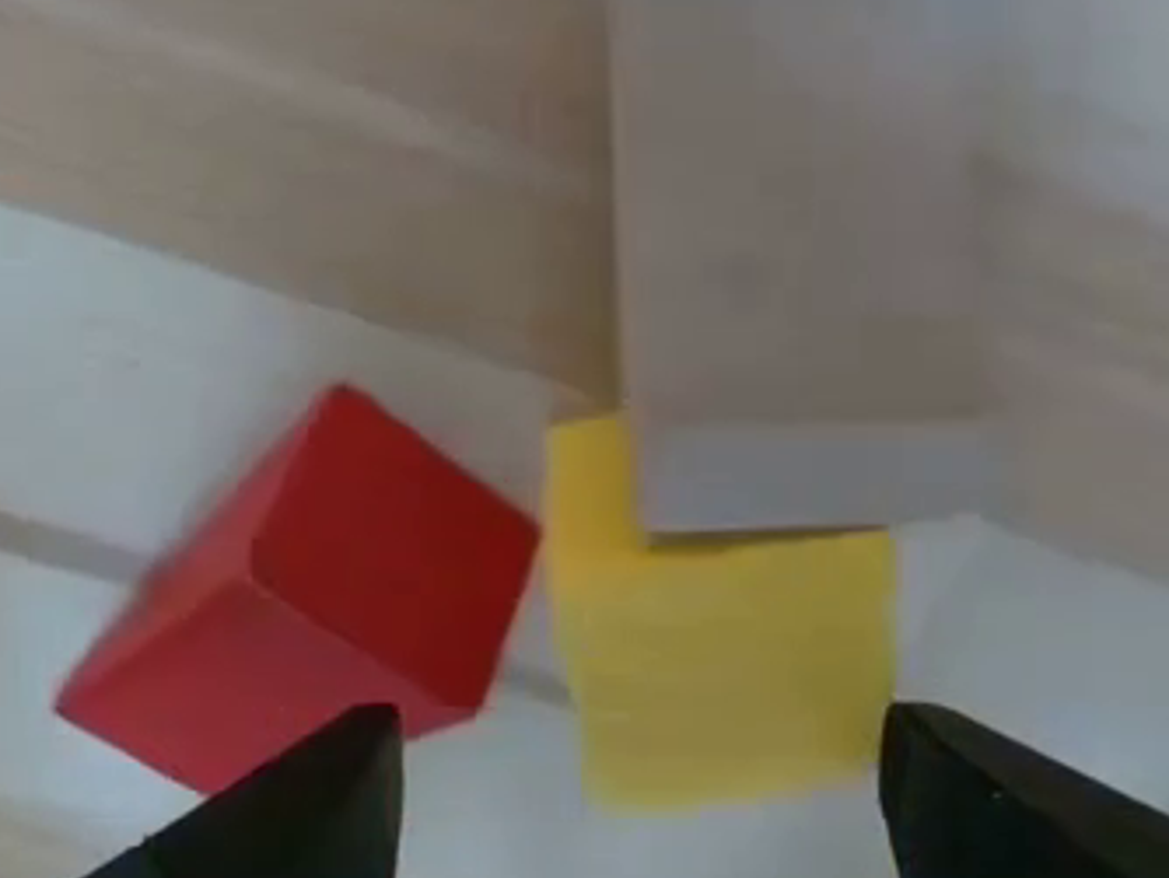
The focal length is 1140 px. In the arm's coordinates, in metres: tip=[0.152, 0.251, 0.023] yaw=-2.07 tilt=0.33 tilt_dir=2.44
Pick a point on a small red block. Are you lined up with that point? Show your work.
Small red block: pixel (313, 589)
Going straight down, the gripper lands at: (654, 752)
Offset right in the picture ~ -0.034 m
Offset up in the picture ~ 0.011 m
Picture right, in the arm's axes = (cos(yaw), sin(yaw)) = (cos(-2.07), sin(-2.07)) = (-0.479, -0.878)
Picture up, in the arm's axes = (-sin(yaw), cos(yaw)) = (0.878, -0.479)
Move = offset right * picture right + offset up * picture up = -0.034 * (-0.479, -0.878) + 0.011 * (0.878, -0.479) = (0.026, 0.025) m
New position = tip + move = (0.152, 0.251) + (0.026, 0.025) = (0.178, 0.276) m
Length of the move = sqrt(0.026**2 + 0.025**2) = 0.036 m
Lined up (within 0.02 m)? 0.036 >= 0.02, so no
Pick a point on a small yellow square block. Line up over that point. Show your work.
Small yellow square block: pixel (726, 645)
Going straight down, the gripper lands at: (654, 752)
Offset right in the picture ~ 0.005 m
Offset up in the picture ~ 0.011 m
Picture right, in the arm's axes = (cos(yaw), sin(yaw)) = (cos(-2.07), sin(-2.07)) = (-0.479, -0.878)
Picture up, in the arm's axes = (-sin(yaw), cos(yaw)) = (0.878, -0.479)
Move = offset right * picture right + offset up * picture up = 0.005 * (-0.479, -0.878) + 0.011 * (0.878, -0.479) = (0.007, -0.010) m
New position = tip + move = (0.152, 0.251) + (0.007, -0.010) = (0.159, 0.241) m
Length of the move = sqrt(0.007**2 + (-0.010)**2) = 0.012 m
Lined up before moving (within 0.02 m)? 0.012 < 0.02, so yes
